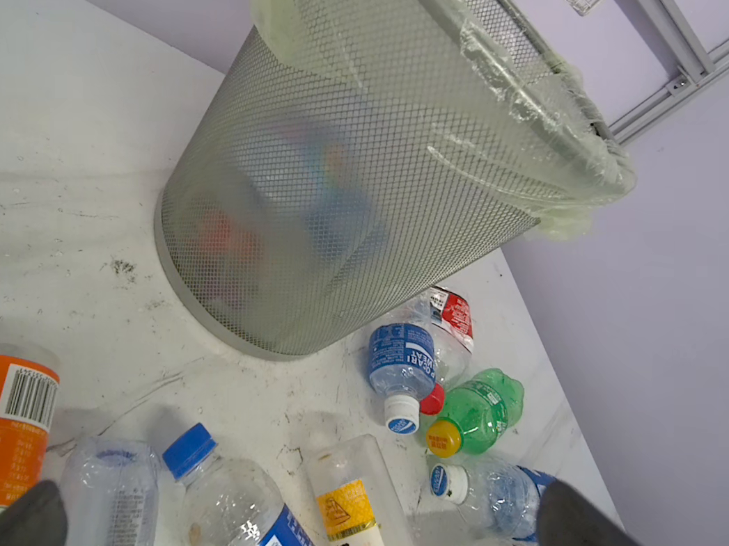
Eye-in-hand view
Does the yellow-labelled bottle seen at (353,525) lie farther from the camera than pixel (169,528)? Yes.
